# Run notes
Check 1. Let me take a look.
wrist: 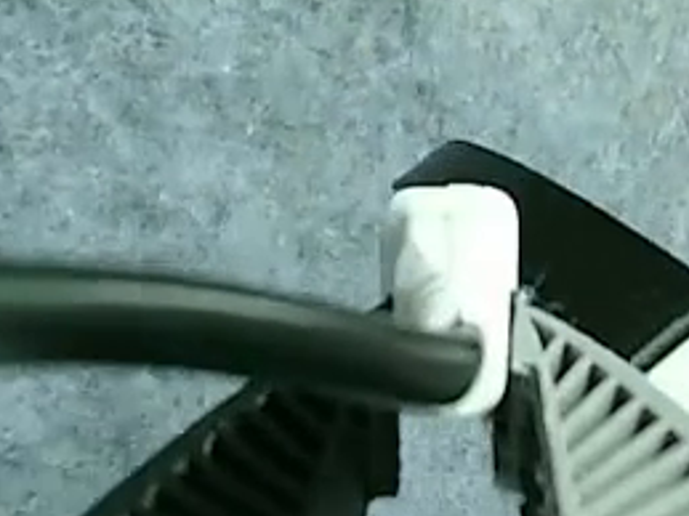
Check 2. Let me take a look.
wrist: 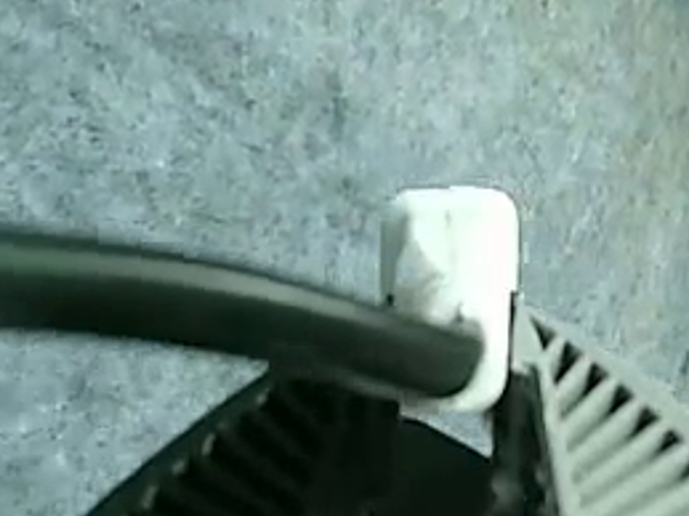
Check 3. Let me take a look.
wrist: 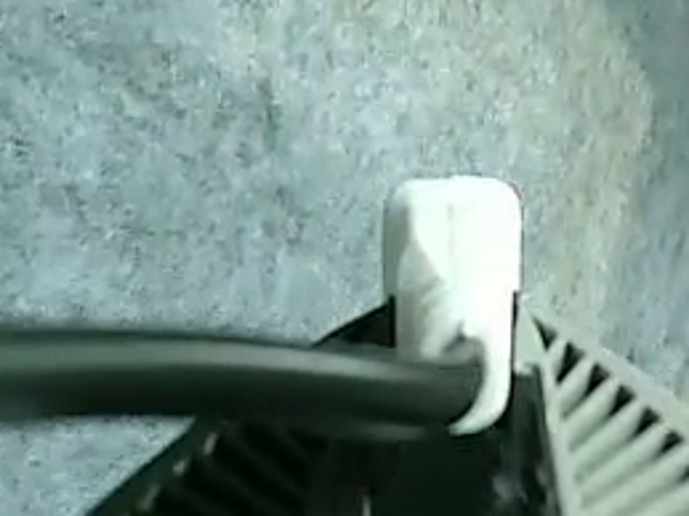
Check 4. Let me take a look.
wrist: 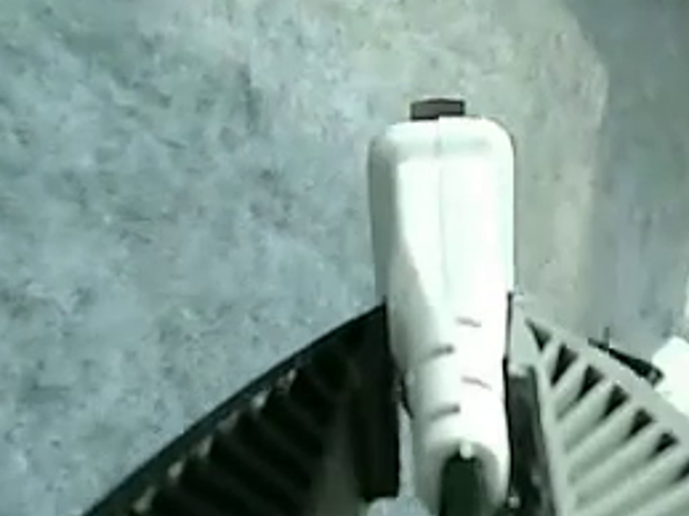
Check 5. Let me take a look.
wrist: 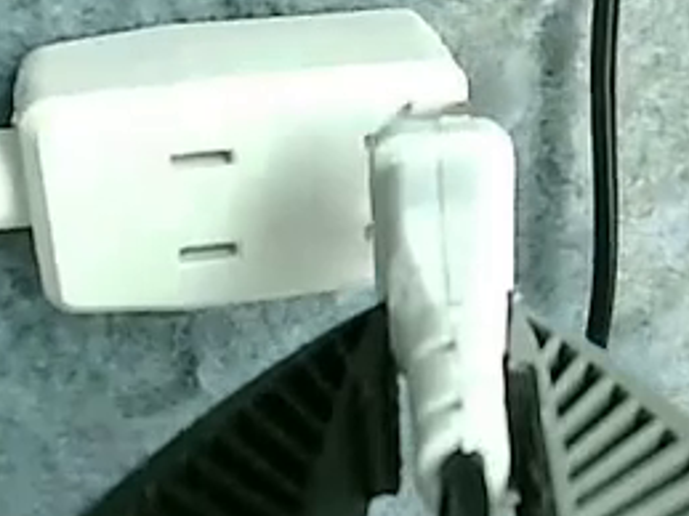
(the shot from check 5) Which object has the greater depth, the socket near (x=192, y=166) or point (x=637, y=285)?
point (x=637, y=285)
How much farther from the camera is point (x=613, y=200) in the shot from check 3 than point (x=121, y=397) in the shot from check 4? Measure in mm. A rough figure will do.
178
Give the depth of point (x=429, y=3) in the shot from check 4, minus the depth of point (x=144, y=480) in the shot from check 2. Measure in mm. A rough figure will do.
243
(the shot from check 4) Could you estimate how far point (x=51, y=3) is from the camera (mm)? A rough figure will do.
232
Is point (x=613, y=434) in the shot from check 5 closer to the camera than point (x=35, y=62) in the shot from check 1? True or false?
true
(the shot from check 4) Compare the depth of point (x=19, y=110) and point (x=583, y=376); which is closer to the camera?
point (x=583, y=376)
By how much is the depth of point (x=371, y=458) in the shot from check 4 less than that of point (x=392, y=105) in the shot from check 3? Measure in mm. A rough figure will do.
187
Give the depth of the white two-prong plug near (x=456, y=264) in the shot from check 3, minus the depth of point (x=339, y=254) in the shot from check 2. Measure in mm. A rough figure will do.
-168
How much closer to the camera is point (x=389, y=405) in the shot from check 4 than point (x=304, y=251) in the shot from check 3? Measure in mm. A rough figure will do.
167
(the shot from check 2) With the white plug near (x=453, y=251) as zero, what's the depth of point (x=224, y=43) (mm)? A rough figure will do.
123
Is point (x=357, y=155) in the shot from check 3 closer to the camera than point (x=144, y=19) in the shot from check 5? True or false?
false
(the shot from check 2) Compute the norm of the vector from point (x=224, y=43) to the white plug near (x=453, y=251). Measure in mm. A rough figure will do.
134
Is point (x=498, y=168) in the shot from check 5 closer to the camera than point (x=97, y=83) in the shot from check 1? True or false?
true
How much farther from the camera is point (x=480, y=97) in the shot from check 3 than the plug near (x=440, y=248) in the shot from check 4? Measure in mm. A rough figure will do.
227
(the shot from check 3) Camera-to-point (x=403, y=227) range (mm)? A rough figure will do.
118
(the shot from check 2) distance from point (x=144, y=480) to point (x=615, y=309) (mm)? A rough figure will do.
333
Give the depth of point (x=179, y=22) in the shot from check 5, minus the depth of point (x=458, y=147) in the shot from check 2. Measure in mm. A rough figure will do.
-169
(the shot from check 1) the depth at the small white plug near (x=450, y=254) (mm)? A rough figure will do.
115
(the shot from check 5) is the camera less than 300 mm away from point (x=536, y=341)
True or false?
true
